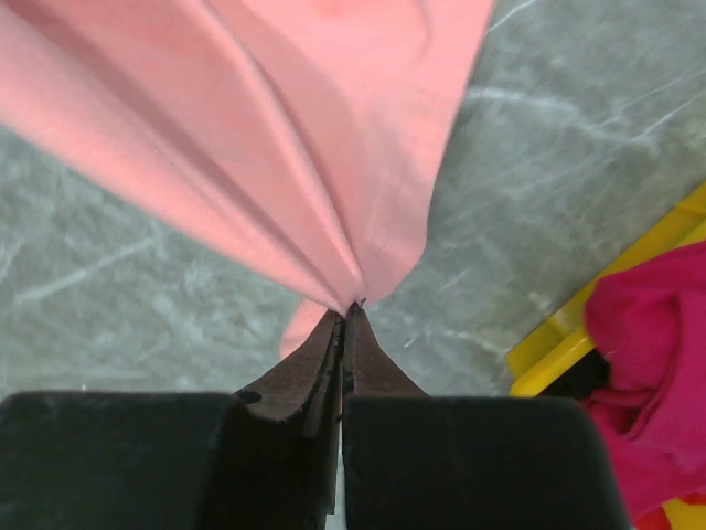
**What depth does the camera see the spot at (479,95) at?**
29.3 centimeters

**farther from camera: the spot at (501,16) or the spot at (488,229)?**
The spot at (488,229)

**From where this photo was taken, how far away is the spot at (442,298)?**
33.7 centimeters

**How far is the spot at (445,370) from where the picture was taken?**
35.8 centimeters

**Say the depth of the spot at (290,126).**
26.8 centimeters

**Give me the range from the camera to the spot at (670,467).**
30.0 centimeters

